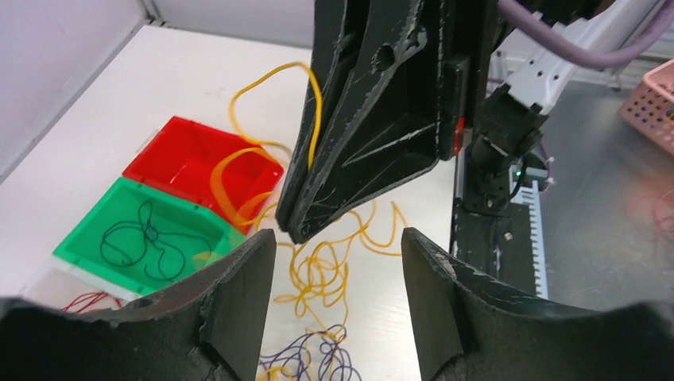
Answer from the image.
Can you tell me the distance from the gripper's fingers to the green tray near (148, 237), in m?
0.437 m
